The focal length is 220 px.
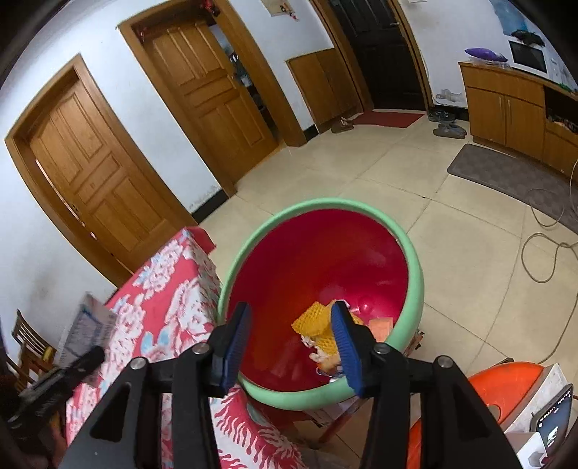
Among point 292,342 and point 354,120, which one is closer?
point 292,342

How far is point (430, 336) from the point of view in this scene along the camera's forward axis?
54.5 cm

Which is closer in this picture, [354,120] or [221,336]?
[221,336]

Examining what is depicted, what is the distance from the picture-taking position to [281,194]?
60.18 inches

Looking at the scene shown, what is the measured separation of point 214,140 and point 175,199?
0.69m

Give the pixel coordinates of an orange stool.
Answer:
[506,382]

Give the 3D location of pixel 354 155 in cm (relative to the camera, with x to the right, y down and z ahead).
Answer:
(48.1, -70.7, 149.0)

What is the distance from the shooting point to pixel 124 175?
143.5 centimetres

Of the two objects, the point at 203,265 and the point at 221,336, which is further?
the point at 203,265

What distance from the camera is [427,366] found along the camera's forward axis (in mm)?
64

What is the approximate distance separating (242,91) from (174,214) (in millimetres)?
1441

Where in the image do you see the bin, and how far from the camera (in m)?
(322, 267), 0.365 m

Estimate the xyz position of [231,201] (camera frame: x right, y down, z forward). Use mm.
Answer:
(-497, -428, 1832)

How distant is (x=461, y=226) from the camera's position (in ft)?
2.37

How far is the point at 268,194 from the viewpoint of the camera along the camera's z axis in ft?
5.33

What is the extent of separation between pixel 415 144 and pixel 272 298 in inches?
61.50

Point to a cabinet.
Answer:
[509, 103]

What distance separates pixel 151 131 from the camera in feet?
4.17

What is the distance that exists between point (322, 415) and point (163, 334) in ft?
0.99

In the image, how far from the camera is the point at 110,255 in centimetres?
160.9
